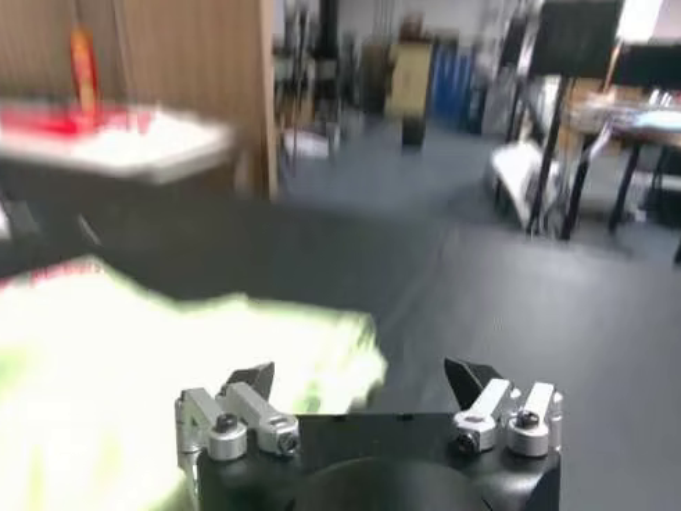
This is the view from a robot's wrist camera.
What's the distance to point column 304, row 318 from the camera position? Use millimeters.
371 millimeters.
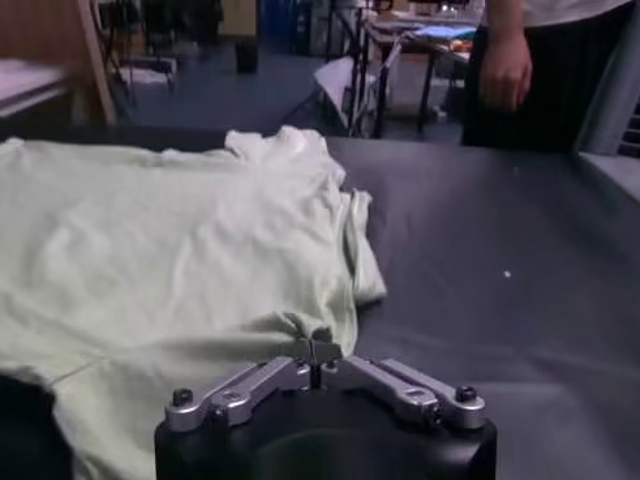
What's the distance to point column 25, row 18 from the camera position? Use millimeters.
1364 millimeters.
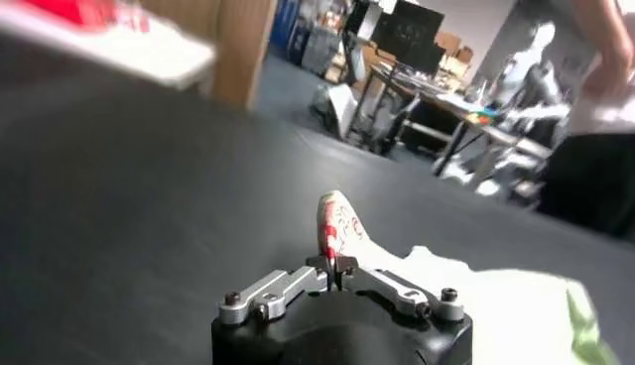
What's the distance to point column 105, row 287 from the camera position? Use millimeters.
191 millimeters.
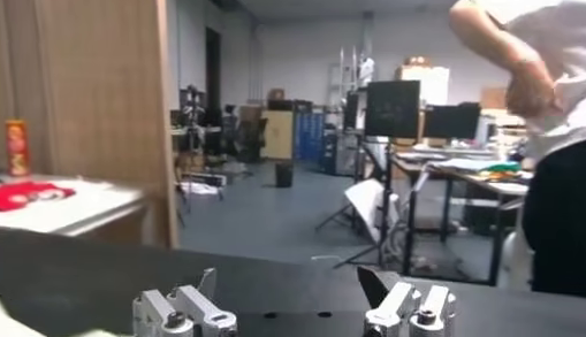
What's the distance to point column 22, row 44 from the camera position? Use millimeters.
1719 millimeters.
